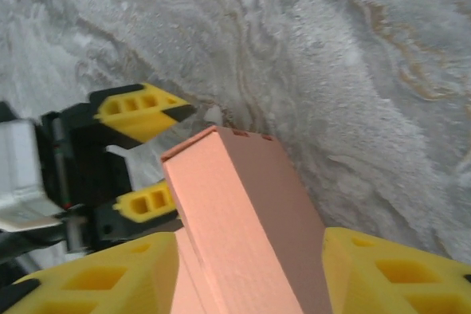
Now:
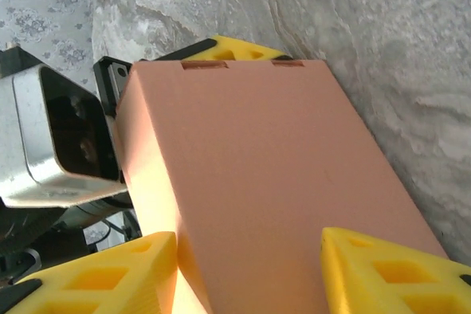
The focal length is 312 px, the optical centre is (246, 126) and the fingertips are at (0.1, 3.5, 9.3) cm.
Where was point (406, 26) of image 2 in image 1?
[329, 113]
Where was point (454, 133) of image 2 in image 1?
[346, 178]
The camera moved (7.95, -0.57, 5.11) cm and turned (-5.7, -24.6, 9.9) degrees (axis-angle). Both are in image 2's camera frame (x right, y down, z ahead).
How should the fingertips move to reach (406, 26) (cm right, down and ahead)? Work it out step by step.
Match in image 1: (329, 113)
Lens distortion: small
With the camera's turn undone = (329, 113) rotated by (5.7, 24.6, -9.9) degrees = (497, 42)
Parallax in x = 497 - 406 = 91 px
Pixels from centre = 497 - 246 = 251 px
Depth = (focal length * move right - pixels from centre * move ahead) / parallax = (312 * 7.95 - 251 * 5.11) / 91 = (2480.4 - 1282.61) / 91 = 1197.79 / 91 = 13.2 cm
Right of the camera = (x - centre x) * depth / focal length = (406 - 246) * 13.2 / 312 = 6.8 cm
Down from the camera = (y - centre y) * depth / focal length = (26 - 126) * 13.2 / 312 = -4.2 cm
Offset = (right, down, depth) - fingertips = (6.8, -4.2, 13.2) - (0.1, 3.5, 9.3) = (6.7, -7.7, 3.9) cm
Between the fingers? no
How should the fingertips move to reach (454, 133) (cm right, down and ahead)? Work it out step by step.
Match in image 1: (346, 178)
Lens distortion: small
With the camera's turn undone = (346, 178) rotated by (5.7, 24.6, -9.9) degrees = (535, 120)
Parallax in x = 535 - 454 = 81 px
Pixels from centre = 535 - 246 = 289 px
Depth = (focal length * move right - pixels from centre * move ahead) / parallax = (312 * 7.95 - 289 * 5.11) / 81 = (2480.4 - 1476.79) / 81 = 1003.61 / 81 = 12.4 cm
Right of the camera = (x - centre x) * depth / focal length = (454 - 246) * 12.4 / 312 = 8.3 cm
Down from the camera = (y - centre y) * depth / focal length = (133 - 126) * 12.4 / 312 = 0.3 cm
Offset = (right, down, depth) - fingertips = (8.3, 0.3, 12.4) - (0.1, 3.5, 9.3) = (8.2, -3.2, 3.1) cm
Between the fingers? no
